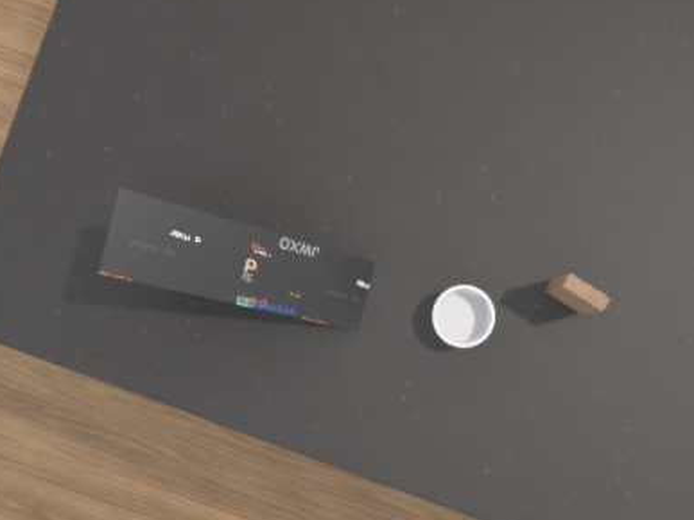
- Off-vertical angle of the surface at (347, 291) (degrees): 55
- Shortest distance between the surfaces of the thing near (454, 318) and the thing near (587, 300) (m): 0.048
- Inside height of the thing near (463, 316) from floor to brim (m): 0.024
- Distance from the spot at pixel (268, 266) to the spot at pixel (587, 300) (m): 0.244
